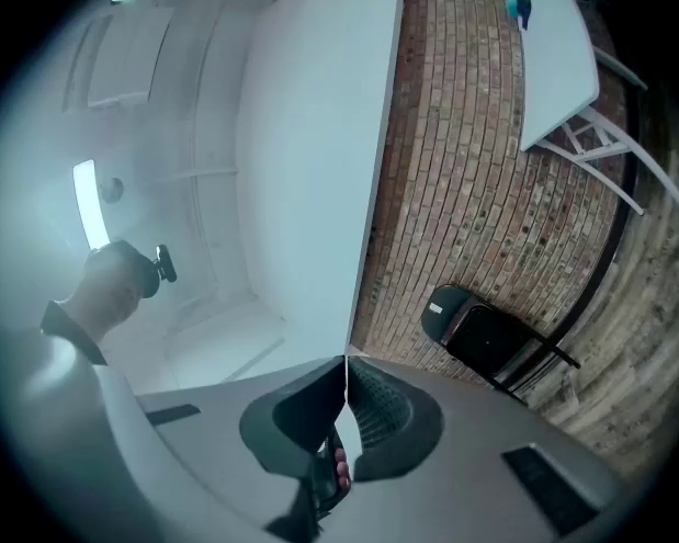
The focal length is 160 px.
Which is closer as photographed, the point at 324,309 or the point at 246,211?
the point at 324,309

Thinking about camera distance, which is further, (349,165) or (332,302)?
(332,302)

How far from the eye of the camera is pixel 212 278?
179.2 centimetres

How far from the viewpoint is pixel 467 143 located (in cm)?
54.4

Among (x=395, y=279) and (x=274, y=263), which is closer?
(x=395, y=279)

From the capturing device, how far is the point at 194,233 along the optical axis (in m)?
1.44

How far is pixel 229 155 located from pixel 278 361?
224.0cm

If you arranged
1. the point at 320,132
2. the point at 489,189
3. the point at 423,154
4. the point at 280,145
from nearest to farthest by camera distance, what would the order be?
1. the point at 489,189
2. the point at 423,154
3. the point at 320,132
4. the point at 280,145

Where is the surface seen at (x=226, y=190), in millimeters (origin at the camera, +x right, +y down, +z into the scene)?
(-1249, -897, 1531)

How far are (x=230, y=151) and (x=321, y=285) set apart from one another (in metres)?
1.72

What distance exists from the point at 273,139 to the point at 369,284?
1.37 meters

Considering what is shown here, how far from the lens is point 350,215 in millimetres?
937

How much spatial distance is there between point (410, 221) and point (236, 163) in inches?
73.63

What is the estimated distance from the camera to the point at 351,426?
1044 mm

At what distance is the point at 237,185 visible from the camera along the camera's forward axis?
1.59 m

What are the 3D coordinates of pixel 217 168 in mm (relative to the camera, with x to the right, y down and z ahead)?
(-1266, -1069, 1342)

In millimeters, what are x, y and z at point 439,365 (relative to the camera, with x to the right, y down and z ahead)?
(788, 749, 1076)

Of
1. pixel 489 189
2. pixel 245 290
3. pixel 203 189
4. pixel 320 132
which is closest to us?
pixel 489 189

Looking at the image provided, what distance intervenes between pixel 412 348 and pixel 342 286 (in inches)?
29.70

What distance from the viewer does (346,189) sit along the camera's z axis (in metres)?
0.89

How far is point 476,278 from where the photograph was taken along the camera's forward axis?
744mm

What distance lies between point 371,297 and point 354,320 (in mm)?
345

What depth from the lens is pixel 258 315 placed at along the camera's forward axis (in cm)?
205.8
